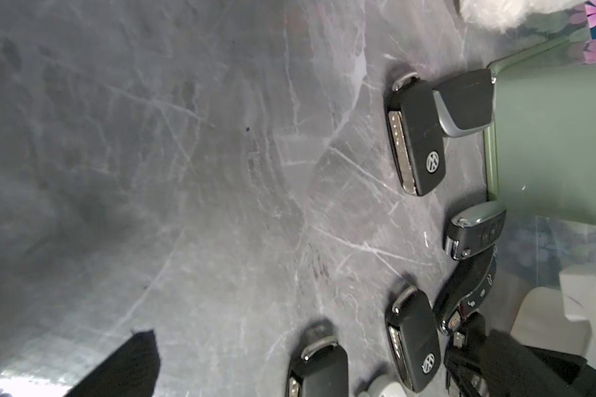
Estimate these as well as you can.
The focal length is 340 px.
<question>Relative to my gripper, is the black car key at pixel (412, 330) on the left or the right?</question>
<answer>Right.</answer>
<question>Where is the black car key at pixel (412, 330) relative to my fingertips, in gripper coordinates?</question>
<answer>5.3 cm to the right, 9.7 cm down and 8.0 cm forward.</answer>
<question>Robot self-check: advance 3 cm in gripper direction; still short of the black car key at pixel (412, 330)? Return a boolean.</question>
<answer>True</answer>
